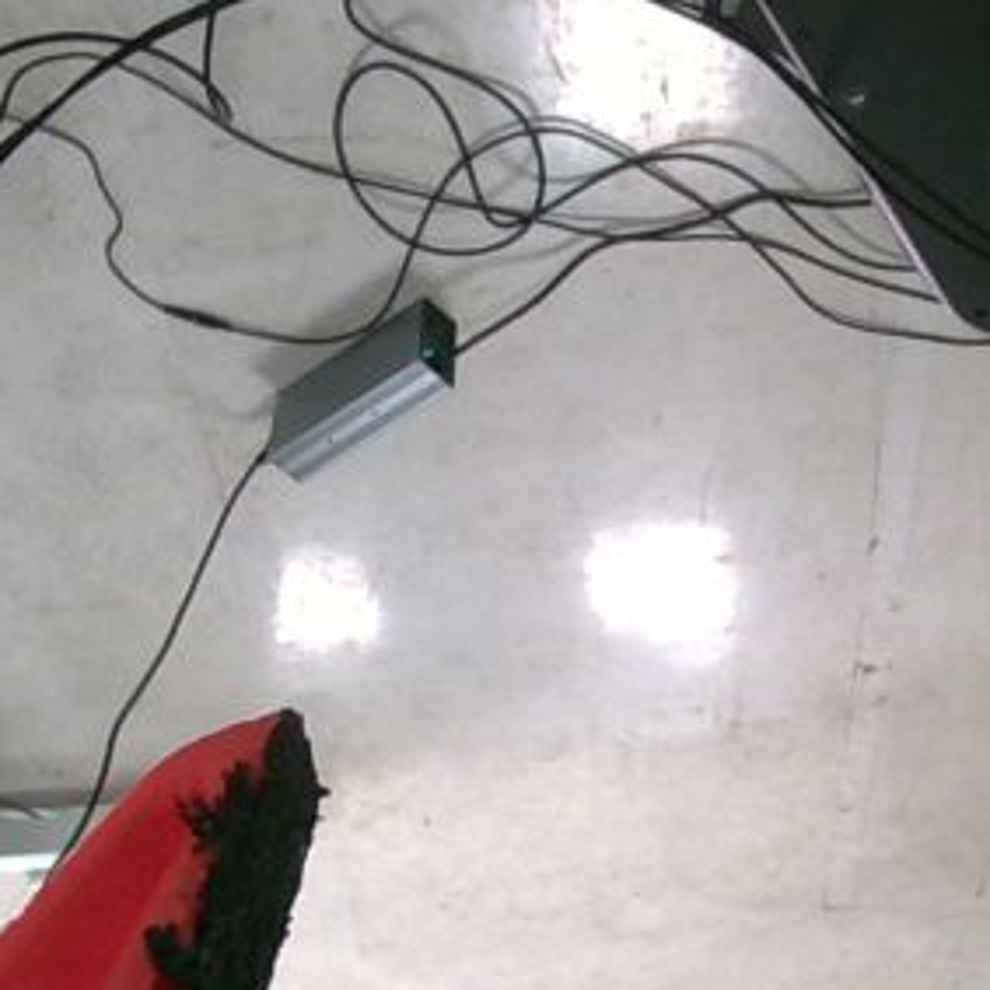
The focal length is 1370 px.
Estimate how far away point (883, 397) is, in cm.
152.4
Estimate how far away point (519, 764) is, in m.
1.98
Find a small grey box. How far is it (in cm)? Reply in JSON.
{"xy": [362, 390], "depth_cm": 132.3}
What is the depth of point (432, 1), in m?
1.15
